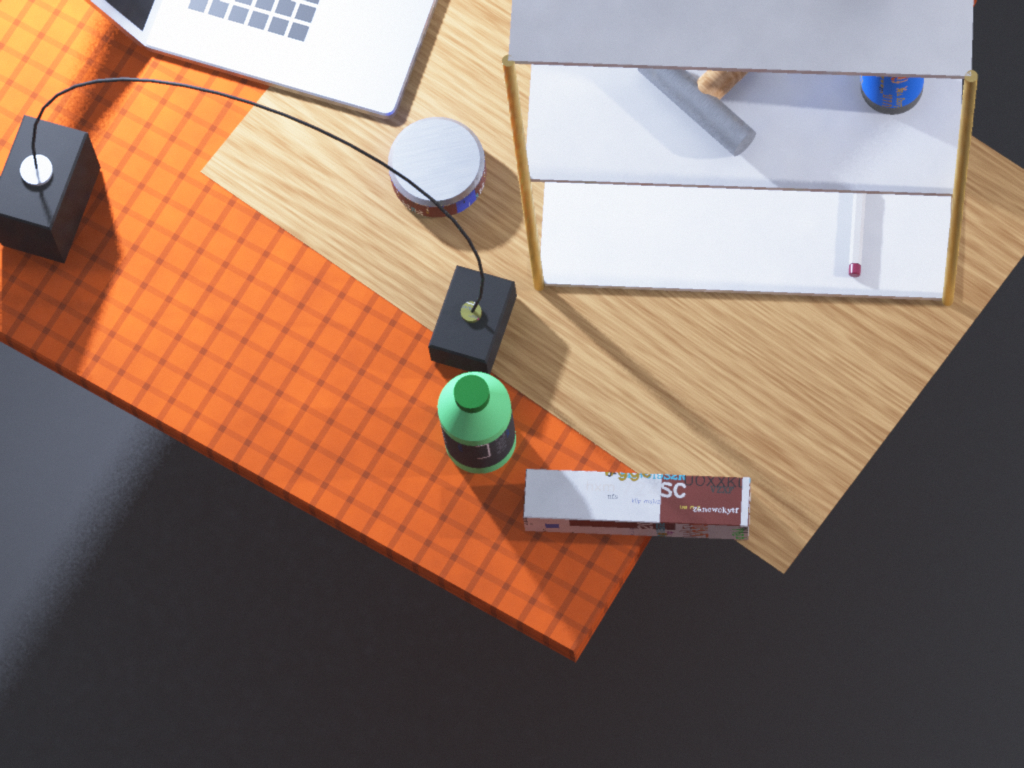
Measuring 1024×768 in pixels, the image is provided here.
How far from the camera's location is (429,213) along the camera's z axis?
13.023 feet

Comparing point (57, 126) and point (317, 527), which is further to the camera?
point (317, 527)

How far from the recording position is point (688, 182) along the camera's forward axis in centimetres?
371.1

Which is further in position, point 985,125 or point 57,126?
point 985,125

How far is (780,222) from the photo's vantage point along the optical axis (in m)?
3.956

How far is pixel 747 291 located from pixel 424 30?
0.379 m

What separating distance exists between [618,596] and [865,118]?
39.94 inches

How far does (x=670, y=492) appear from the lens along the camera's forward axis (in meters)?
3.845

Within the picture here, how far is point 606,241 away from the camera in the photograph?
12.989 ft

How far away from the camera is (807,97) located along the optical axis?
3.730 metres

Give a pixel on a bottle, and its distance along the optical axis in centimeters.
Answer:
(477, 422), 380.8 centimeters

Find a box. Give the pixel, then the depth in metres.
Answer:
(637, 504), 3.843 metres

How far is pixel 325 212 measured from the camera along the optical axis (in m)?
3.990

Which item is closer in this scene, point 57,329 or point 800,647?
point 57,329

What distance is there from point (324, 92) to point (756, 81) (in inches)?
18.18

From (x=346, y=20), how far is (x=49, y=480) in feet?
2.789

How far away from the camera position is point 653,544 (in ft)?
15.206

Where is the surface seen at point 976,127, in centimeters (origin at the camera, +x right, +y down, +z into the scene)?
(49.0, -27.1, 476.8)

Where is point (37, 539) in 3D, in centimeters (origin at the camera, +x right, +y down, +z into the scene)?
(-49.1, 16.1, 467.3)
